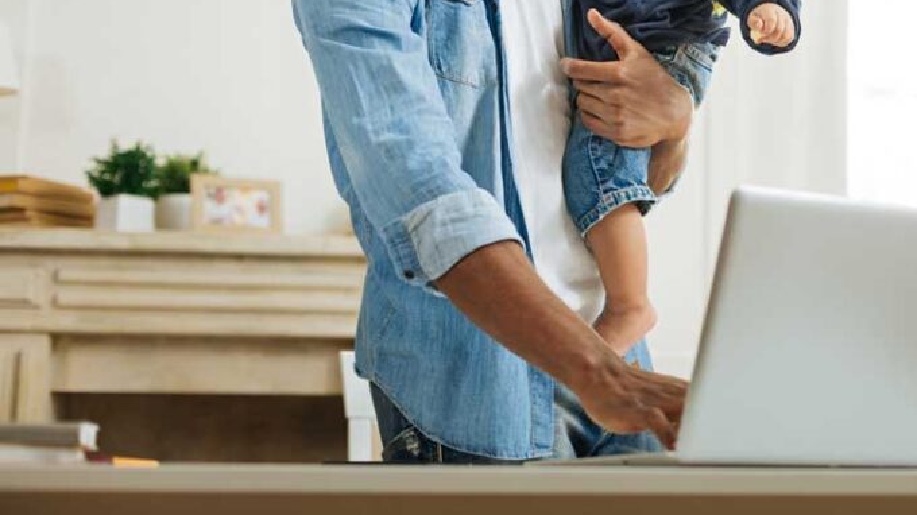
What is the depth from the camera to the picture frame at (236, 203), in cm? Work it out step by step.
Edge pixels: (190, 201), (282, 204)
Physical span parallel to the image plane ≈ 21.7 cm
Span in the image = √((282 − 190)² + (204 − 201)²) = 92 px
Focal length ≈ 1670 px
Depth = focal length × physical span / span in the image = 1670 × 21.7 / 92 = 393.9 cm
